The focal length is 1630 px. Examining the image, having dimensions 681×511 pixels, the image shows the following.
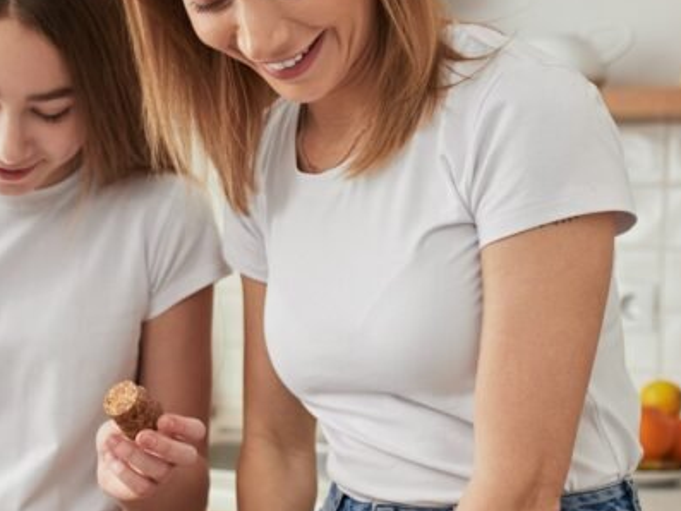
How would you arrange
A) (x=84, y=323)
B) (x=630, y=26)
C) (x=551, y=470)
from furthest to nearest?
(x=630, y=26)
(x=84, y=323)
(x=551, y=470)

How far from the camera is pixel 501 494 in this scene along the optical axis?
1067 millimetres

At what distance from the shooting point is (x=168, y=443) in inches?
46.2

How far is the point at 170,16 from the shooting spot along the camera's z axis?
127cm

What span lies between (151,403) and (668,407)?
4.61ft

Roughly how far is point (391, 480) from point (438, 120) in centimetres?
27

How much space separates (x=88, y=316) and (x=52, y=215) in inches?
4.0

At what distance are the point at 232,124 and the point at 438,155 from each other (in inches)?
8.7

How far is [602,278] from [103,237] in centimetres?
50

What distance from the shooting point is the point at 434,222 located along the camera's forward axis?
114 cm

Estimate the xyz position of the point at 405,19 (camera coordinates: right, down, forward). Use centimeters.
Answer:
(4, -16, 114)

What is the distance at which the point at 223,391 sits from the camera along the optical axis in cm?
308

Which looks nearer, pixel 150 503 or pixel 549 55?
pixel 549 55

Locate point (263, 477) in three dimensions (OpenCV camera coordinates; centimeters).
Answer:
(-6, 18, 134)

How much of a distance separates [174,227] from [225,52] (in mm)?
277

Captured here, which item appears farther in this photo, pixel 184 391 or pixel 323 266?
pixel 184 391

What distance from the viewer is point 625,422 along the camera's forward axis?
47.8 inches

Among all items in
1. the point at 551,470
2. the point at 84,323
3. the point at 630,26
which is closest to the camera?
the point at 551,470

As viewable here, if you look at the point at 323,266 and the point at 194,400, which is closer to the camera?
the point at 323,266

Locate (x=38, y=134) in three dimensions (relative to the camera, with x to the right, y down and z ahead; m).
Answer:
(-0.25, -0.10, 1.35)

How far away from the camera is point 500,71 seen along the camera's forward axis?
3.75 ft

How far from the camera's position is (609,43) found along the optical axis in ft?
8.65

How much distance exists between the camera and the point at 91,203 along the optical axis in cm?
144
